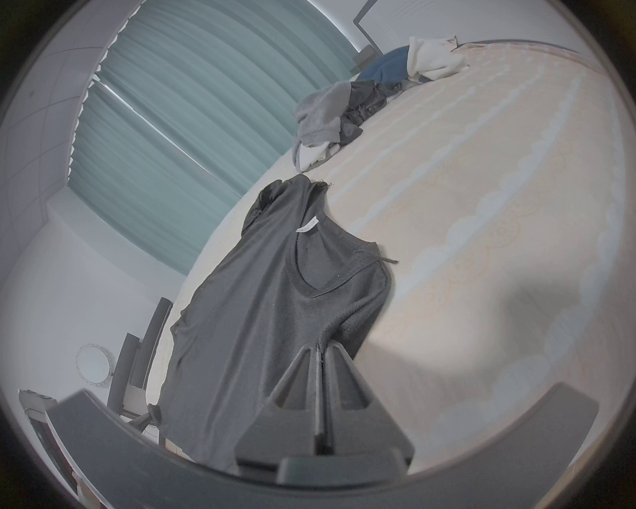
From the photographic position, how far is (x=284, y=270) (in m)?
0.18

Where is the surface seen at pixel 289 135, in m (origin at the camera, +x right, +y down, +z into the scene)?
(-0.246, -1.031, 1.300)

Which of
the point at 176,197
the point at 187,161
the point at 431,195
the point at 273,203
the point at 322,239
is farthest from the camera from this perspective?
the point at 176,197

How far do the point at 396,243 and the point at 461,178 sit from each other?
76 millimetres

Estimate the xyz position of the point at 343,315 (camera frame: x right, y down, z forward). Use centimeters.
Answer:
(1.5, 3.7, 9.9)

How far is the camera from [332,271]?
0.461ft

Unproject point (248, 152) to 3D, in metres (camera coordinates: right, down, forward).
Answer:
(-0.618, -0.912, 1.337)

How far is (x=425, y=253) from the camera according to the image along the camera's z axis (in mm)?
97

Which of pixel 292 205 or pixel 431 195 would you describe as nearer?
pixel 431 195

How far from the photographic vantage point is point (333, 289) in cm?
12.6

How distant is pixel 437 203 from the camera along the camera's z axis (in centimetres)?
10.9

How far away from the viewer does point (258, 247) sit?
0.910ft

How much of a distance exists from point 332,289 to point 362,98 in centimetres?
45.0

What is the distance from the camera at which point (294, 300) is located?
0.491 feet

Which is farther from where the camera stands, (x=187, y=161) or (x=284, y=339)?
(x=187, y=161)

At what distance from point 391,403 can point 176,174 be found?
6.823 ft

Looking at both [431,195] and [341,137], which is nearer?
[431,195]

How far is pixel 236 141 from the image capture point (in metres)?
1.25

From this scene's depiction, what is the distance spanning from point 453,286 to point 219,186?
74.23 inches

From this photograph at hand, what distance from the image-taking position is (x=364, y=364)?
86 mm

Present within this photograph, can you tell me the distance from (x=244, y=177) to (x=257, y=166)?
16.3 cm

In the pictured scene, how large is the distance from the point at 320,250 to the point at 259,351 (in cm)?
11.3

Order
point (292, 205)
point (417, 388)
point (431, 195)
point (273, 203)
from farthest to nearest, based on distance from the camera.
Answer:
point (273, 203) > point (292, 205) > point (431, 195) > point (417, 388)
